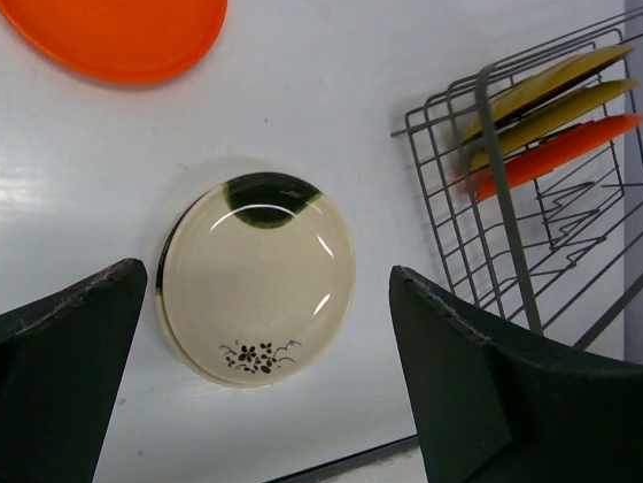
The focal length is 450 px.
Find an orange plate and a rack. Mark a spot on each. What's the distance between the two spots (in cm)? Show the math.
Orange plate: pixel (128, 12), depth ≈ 29.0 cm
Rack: pixel (513, 247), depth ≈ 33.2 cm
Offset across the image ≈ 31.2 cm
Depth offset = 33.2 − 29.0 = 4.2 cm
Total distance = √(offset across the image² + depth offset²) = √(31.2² + 4.2²) = 31.5 cm
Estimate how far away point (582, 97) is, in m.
0.350
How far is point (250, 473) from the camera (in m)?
0.338
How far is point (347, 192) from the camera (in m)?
0.388
